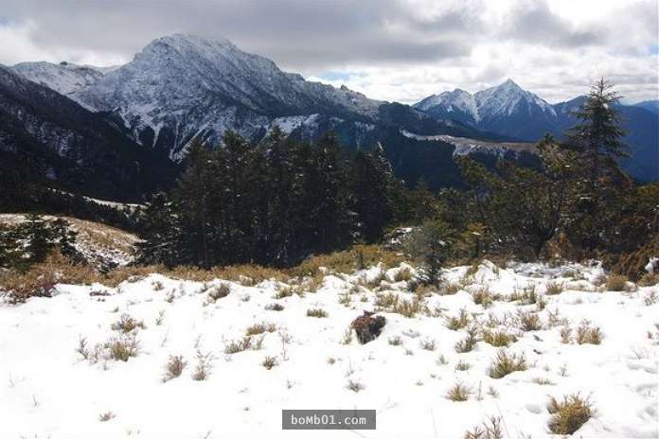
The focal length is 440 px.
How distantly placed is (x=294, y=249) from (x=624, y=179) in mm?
32081

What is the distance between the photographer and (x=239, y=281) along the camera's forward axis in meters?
10.3

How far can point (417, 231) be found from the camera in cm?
1148

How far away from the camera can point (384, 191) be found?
49.4 m

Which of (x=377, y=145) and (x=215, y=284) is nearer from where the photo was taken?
(x=215, y=284)

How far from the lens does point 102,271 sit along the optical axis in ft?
38.0

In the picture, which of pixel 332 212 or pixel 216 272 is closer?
pixel 216 272

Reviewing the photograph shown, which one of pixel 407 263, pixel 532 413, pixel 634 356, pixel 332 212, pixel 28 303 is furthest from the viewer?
pixel 332 212

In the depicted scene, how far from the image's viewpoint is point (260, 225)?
47.2 m

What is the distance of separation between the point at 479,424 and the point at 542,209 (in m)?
12.0

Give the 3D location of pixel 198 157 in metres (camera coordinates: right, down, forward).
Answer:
(-12.08, -5.71, 40.94)

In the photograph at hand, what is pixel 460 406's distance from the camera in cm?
439

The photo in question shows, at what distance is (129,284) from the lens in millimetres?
9547

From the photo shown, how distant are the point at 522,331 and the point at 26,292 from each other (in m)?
8.11

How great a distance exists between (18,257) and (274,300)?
7279 millimetres

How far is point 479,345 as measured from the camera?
5.91m

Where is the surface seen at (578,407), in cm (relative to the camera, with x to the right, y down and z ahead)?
(226, 171, 404)

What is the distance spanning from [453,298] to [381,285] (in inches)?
80.2

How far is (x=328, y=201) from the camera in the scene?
43625 millimetres

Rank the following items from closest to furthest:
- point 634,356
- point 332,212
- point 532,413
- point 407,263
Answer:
point 532,413, point 634,356, point 407,263, point 332,212

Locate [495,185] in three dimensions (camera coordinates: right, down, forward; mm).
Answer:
(6618, -1339, 17703)

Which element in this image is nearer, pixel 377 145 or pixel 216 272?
pixel 216 272

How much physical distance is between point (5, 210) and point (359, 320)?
305ft
